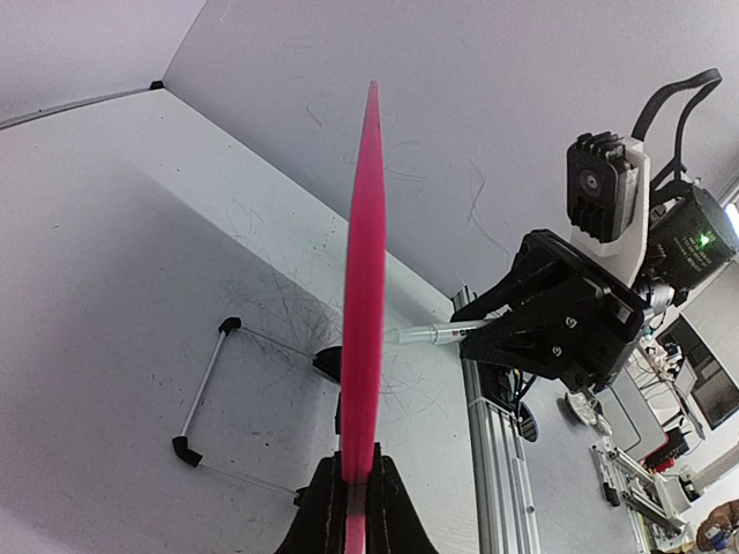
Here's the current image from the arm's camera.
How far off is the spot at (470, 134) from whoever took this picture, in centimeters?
approx. 64.8 cm
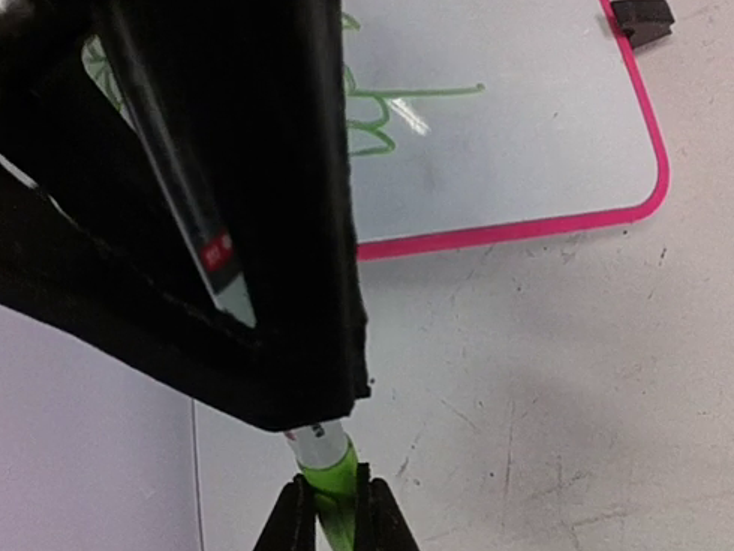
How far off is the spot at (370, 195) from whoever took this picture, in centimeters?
approx. 17.3 cm
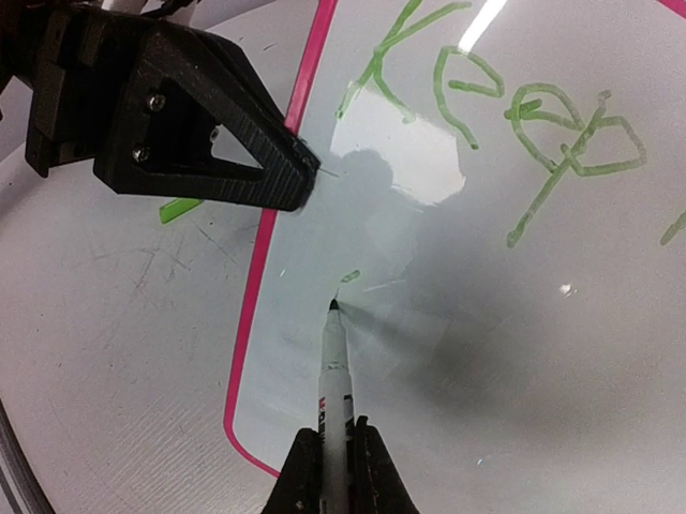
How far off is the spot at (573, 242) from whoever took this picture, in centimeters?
approx. 9.7 cm
